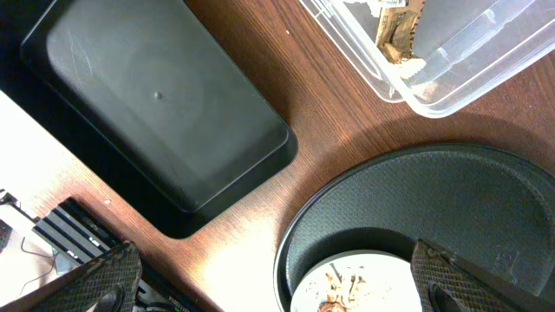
1. For the shallow black rectangular tray at 120,74, the stationary target, which direction must the round tray at 457,195 be moved horizontally in the image?
Left
2. With this view, which vertical direction should the gripper go to line up with the shallow black rectangular tray at 120,74?
Up
3. Image question: is the round tray at 457,195 up or down from the shallow black rectangular tray at 120,74?
Down
